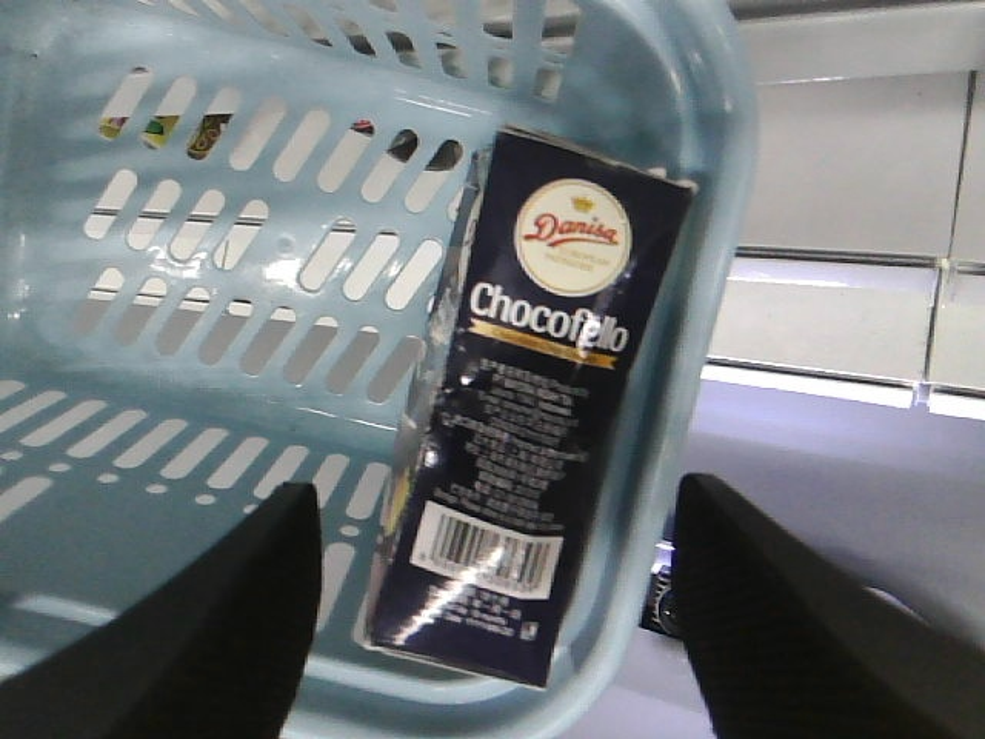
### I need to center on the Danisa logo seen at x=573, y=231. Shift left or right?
right

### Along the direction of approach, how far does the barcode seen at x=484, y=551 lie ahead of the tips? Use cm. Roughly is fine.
3 cm

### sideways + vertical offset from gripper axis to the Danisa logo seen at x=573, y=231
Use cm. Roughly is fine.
right by 1 cm, then up by 4 cm

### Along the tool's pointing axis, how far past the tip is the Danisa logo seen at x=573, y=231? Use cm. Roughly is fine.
3 cm

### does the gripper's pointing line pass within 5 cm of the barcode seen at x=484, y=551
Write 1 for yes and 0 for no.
1

